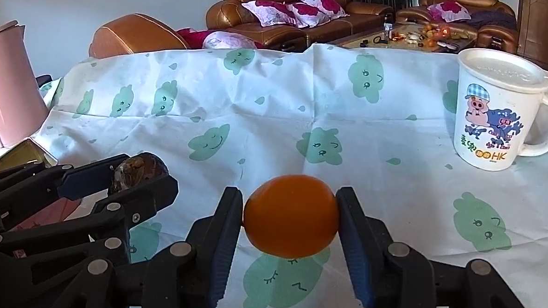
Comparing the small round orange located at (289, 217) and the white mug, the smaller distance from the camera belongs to the small round orange.
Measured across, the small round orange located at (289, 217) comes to 37 mm.
